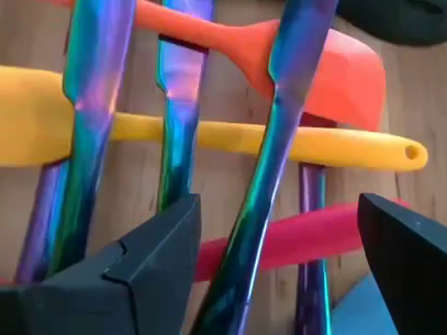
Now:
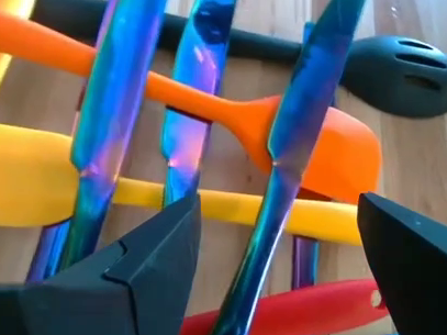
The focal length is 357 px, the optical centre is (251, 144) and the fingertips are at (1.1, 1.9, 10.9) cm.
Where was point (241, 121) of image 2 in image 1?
[238, 47]
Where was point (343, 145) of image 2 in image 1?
[346, 68]
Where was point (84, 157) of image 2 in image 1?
[76, 89]
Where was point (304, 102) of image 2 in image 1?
[303, 28]
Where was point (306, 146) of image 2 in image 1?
[308, 74]
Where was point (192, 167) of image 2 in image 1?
[191, 99]
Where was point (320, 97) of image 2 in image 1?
[318, 23]
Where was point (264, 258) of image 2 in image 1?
[268, 197]
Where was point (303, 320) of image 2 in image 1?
[311, 243]
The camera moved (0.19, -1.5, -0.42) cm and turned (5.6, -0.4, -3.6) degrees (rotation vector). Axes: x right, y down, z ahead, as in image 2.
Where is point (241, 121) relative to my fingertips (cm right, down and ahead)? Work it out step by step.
Match in image 1: (238, 47)
Lens distortion: small
With the camera's turn undone = (238, 47) rotated by (-5.6, 0.4, 3.6) degrees = (246, 83)
Disparity in y = 83 - 121 = -38 px
Pixels from centre = 83 - 144 = -61 px
Depth = (focal length * move down - pixels from centre * move ahead) / disparity = (357 * (-1.5) - (-61) * (-0.42)) / (-38) = (-535.5 - 25.62) / (-38) = -561.12 / (-38) = 14.8 cm
Right of the camera = (x - centre x) * depth / focal length = (241 - 251) * 14.8 / 357 = -0.4 cm
Down from the camera = (y - centre y) * depth / focal length = (121 - 144) * 14.8 / 357 = -1.0 cm
Offset = (right, down, depth) - fingertips = (-0.4, -1.0, 14.8) - (1.1, 1.9, 10.9) = (-1.5, -2.9, 3.9) cm
Between the fingers? no
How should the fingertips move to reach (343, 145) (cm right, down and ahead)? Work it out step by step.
Match in image 1: (346, 68)
Lens distortion: small
With the camera's turn undone = (346, 68) rotated by (-5.6, 0.4, 3.6) degrees = (351, 110)
Disparity in y = 110 - 145 = -35 px
Pixels from centre = 110 - 144 = -34 px
Depth = (focal length * move down - pixels from centre * move ahead) / disparity = (357 * (-1.5) - (-34) * (-0.42)) / (-35) = (-535.5 - 14.28) / (-35) = -549.78 / (-35) = 15.7 cm
Right of the camera = (x - centre x) * depth / focal length = (343 - 251) * 15.7 / 357 = 4.0 cm
Down from the camera = (y - centre y) * depth / focal length = (145 - 144) * 15.7 / 357 = 0.0 cm
Offset = (right, down, depth) - fingertips = (4.0, 0.0, 15.7) - (1.1, 1.9, 10.9) = (2.9, -1.9, 4.8) cm
Between the fingers? no
